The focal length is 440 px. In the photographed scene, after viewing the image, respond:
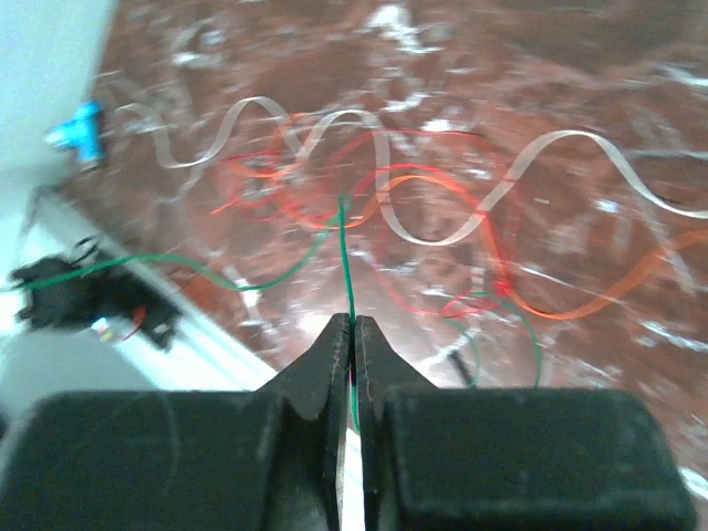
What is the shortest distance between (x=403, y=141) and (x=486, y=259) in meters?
0.148

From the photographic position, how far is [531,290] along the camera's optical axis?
38.8 cm

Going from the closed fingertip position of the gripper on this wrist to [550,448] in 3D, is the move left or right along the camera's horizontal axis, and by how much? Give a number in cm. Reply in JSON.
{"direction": "right", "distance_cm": 1.9}

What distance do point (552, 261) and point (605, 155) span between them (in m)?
0.098

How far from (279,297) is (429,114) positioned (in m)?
0.264

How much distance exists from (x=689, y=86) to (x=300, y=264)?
390mm

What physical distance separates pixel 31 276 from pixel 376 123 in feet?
1.400

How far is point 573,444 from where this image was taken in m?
0.031

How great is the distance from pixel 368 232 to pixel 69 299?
36.3 centimetres

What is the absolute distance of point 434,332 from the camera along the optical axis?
0.429 m

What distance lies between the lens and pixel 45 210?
74.8cm

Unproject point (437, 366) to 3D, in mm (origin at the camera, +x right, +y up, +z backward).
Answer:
(79, -96, -428)

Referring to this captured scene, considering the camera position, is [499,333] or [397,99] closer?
[499,333]

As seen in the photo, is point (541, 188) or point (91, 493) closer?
point (91, 493)

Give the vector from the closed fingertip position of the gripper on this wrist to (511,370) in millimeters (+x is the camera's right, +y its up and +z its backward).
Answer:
(147, -75, -247)

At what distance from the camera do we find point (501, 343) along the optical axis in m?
0.400

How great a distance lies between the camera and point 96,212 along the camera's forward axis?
0.682 m

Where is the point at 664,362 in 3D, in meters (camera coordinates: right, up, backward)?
(0.245, -0.075, -0.342)

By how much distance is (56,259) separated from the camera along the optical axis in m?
0.520

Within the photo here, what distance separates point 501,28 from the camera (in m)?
0.400

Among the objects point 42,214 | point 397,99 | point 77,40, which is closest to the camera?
point 397,99

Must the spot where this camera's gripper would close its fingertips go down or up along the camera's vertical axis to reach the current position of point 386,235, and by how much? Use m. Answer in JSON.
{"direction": "up", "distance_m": 0.053}

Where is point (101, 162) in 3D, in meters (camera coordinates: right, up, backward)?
(-0.401, 0.168, -0.675)

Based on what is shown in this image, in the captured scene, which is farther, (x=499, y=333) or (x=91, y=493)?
(x=499, y=333)

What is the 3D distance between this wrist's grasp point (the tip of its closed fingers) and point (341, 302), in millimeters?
330

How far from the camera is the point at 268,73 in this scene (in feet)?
1.722

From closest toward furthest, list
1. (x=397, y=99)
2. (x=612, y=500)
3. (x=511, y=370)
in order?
(x=612, y=500)
(x=511, y=370)
(x=397, y=99)
